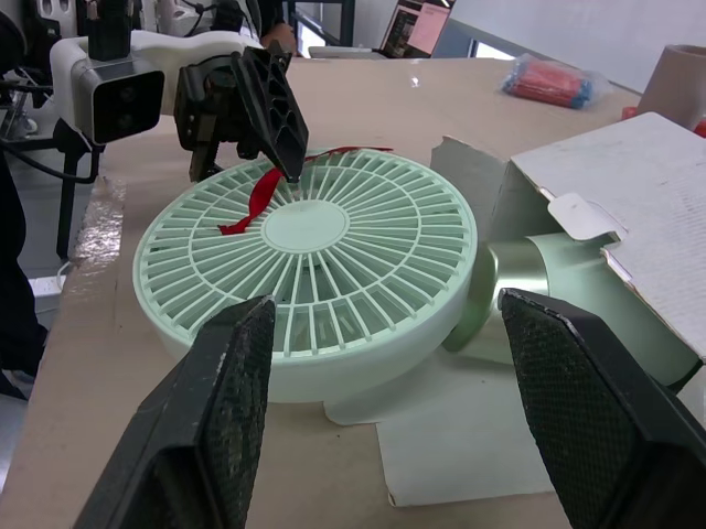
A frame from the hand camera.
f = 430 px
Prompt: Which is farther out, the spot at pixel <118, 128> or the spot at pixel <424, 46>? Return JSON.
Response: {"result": "spot at pixel <424, 46>"}

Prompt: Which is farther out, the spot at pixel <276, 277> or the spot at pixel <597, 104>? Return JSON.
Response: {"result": "spot at pixel <597, 104>"}

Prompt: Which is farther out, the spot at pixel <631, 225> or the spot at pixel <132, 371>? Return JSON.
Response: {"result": "spot at pixel <132, 371>"}

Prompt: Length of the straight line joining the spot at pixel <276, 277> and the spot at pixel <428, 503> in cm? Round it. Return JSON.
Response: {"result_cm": 11}

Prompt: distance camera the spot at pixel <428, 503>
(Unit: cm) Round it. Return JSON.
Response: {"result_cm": 16}

